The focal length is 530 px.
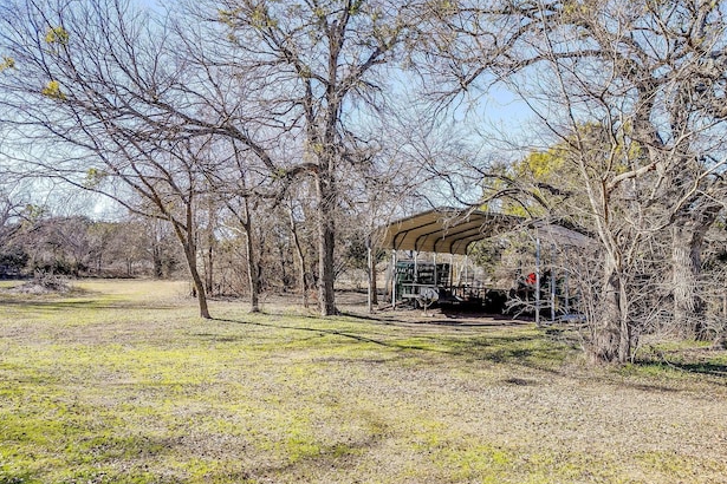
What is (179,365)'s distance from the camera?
641cm

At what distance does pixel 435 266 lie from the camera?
17.9 m

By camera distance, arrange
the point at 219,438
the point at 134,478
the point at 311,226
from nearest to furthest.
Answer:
the point at 134,478 → the point at 219,438 → the point at 311,226

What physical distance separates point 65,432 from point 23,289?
18.0 m

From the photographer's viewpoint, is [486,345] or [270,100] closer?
[486,345]

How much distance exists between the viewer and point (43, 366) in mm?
5923

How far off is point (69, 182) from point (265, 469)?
285 inches

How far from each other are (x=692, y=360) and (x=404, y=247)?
9.34 meters

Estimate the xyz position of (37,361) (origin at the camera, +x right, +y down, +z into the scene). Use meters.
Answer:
(-3.79, 1.39, 6.18)

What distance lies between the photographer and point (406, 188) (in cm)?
827

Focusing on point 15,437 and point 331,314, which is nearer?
point 15,437

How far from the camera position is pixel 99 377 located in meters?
5.55

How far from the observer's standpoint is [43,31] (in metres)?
7.43

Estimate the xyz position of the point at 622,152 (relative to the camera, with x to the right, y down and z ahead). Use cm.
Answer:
(317, -109, 659)

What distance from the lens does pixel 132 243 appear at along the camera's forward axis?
112ft

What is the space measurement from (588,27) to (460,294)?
43.4 ft

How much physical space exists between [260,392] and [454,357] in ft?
11.0

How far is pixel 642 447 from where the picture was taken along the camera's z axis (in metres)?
3.96

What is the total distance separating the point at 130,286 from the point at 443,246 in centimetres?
1654

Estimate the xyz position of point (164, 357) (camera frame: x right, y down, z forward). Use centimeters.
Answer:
(-258, 150, 693)

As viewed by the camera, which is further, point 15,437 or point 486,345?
point 486,345

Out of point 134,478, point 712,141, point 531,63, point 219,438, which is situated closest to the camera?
point 134,478

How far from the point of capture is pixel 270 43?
36.8 feet
